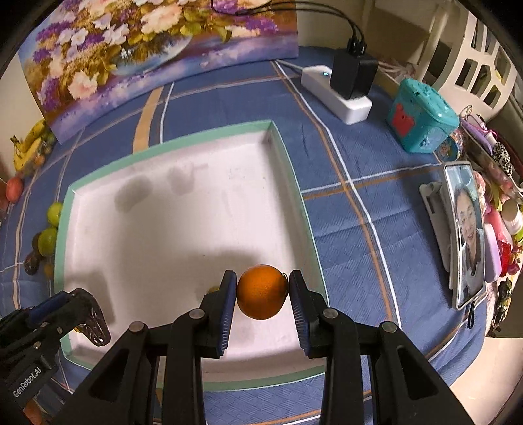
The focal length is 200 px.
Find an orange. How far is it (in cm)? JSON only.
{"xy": [261, 292], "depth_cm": 11.0}
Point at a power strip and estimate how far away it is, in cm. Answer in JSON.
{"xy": [334, 95], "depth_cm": 20.9}
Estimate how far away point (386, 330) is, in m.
0.060
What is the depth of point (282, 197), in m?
0.183
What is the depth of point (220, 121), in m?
0.224
